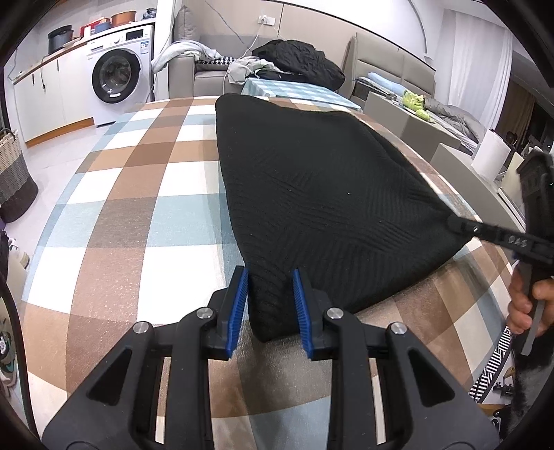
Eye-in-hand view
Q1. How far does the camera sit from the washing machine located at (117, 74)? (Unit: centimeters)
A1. 129.9 cm

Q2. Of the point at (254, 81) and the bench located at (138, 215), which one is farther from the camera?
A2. the point at (254, 81)

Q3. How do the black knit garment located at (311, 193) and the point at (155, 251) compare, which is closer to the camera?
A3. the point at (155, 251)

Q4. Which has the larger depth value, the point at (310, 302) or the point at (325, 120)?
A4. the point at (325, 120)

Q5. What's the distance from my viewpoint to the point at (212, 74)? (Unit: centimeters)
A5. 147.9 cm

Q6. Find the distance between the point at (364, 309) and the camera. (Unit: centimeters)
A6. 15.5 cm

